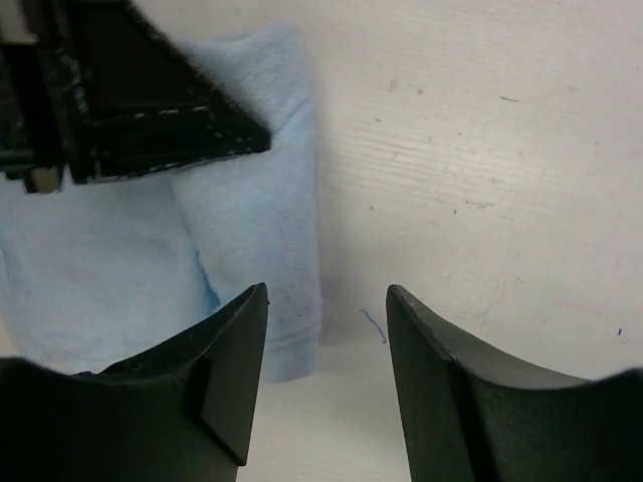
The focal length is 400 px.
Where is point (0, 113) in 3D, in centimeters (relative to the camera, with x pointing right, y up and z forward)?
(-10.0, 4.1, 11.9)

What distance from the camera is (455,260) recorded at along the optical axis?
0.221 meters

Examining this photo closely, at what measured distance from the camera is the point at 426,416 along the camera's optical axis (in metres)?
0.092

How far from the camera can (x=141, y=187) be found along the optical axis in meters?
0.222

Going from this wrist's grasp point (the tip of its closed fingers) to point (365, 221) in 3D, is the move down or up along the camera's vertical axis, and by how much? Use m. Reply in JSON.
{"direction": "up", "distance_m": 0.032}

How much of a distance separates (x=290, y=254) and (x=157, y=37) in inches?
4.06

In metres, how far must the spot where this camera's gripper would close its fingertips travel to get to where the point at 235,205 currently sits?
0.067

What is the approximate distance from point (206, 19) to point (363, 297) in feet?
0.593

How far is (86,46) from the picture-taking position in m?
0.133

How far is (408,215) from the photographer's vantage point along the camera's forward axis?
0.221 m

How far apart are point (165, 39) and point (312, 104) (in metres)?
0.075

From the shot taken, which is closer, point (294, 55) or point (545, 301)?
point (294, 55)

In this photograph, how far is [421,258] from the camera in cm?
22.2

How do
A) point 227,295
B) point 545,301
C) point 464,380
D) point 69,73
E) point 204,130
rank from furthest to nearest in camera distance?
point 545,301 > point 227,295 > point 204,130 > point 69,73 > point 464,380

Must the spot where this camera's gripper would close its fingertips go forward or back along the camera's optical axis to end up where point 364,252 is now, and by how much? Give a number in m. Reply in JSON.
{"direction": "forward", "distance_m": 0.075}

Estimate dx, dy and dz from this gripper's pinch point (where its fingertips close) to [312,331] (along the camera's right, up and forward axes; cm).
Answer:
(-0.7, -2.4, 4.7)

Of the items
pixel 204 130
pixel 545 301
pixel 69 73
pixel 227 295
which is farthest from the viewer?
pixel 545 301

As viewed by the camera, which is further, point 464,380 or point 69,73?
point 69,73

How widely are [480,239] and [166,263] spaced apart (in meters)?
0.180

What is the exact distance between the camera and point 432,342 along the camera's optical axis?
91 mm

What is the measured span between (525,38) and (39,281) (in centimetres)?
31.3

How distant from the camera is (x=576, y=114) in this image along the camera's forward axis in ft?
0.685

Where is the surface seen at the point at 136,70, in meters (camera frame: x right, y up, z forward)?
(-0.073, 0.066, 0.147)

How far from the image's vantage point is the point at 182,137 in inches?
6.66

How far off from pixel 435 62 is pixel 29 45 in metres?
0.180

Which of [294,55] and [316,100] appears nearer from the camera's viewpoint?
[294,55]

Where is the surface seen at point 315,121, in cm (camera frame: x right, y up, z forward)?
(-0.8, 7.0, 22.0)
